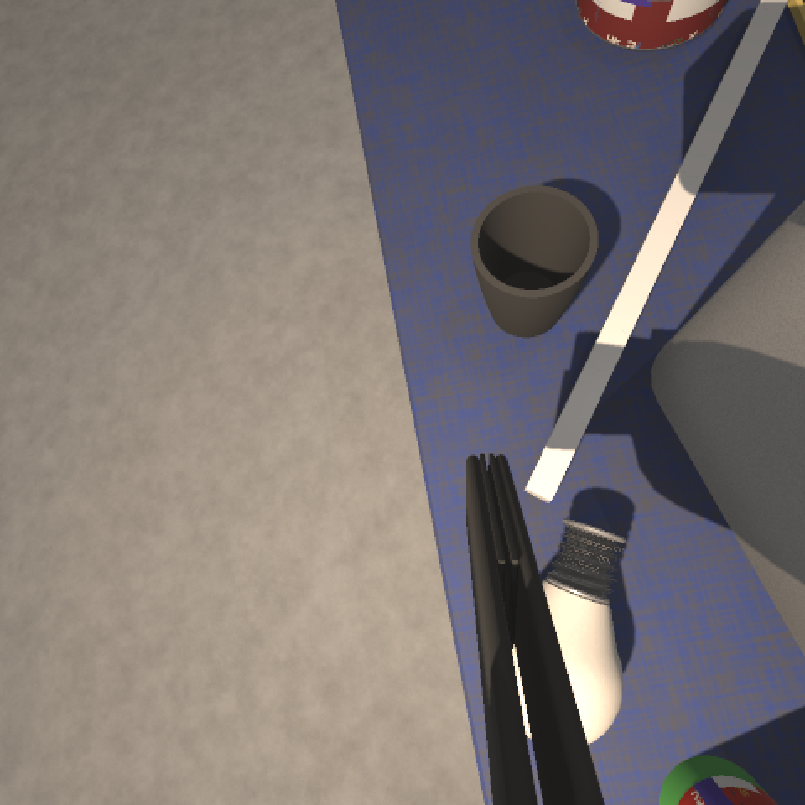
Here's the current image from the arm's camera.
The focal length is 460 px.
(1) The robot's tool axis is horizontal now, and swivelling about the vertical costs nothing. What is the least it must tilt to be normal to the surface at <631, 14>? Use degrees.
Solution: 0
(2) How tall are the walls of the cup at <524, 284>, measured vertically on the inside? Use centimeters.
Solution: 5.4
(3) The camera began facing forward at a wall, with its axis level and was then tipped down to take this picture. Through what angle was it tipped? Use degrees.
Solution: 72
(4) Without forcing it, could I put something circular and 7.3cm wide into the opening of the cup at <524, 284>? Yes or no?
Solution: no
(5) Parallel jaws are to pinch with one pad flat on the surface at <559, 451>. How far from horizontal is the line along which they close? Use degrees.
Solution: 90
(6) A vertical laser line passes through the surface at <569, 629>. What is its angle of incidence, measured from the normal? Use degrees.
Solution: 24
